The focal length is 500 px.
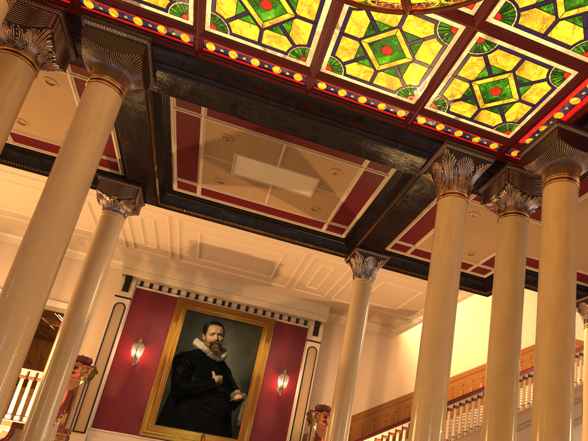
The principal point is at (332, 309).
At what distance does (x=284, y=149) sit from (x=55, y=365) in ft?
14.3

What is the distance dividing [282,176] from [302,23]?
2.81 meters

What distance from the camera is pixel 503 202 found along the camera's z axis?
6055 millimetres

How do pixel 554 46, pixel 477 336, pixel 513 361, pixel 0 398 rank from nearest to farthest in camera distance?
pixel 0 398
pixel 554 46
pixel 513 361
pixel 477 336

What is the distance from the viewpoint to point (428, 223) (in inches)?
322

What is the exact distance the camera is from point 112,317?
472 inches

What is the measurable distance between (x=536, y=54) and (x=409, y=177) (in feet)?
7.51

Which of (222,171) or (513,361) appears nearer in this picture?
(513,361)

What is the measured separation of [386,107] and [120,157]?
4378 millimetres

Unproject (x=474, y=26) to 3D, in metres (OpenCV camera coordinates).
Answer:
(1.26, -2.59, 4.57)

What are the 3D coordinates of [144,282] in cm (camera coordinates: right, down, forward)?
(-476, -68, 1255)

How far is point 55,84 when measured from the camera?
6384 millimetres

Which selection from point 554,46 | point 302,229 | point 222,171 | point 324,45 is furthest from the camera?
point 302,229

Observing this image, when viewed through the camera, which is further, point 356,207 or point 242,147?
point 356,207

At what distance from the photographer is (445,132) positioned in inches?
238

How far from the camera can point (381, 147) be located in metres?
6.04

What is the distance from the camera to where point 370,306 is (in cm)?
1282

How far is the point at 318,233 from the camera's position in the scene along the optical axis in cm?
906

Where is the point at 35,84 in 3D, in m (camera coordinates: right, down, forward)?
(-3.89, -2.91, 6.45)

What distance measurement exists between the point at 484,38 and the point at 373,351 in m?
10.0

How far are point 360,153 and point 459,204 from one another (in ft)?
4.66

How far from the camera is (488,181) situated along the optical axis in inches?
247

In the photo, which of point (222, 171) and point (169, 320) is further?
point (169, 320)
